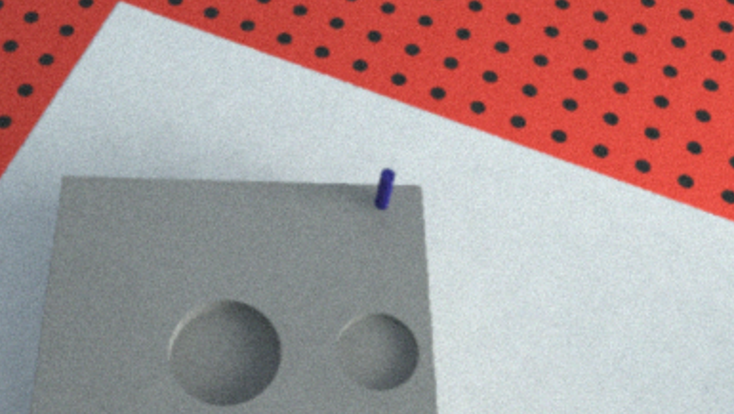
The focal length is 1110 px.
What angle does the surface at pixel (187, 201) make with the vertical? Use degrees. Approx. 90 degrees
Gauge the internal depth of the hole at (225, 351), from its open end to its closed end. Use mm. Approx. 9 millimetres
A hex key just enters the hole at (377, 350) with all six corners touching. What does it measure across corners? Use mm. Approx. 37 millimetres
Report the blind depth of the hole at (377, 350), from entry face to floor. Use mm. Approx. 6 millimetres
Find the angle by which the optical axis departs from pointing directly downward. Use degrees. Approx. 31 degrees
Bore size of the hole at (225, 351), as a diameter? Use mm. Approx. 50 millimetres
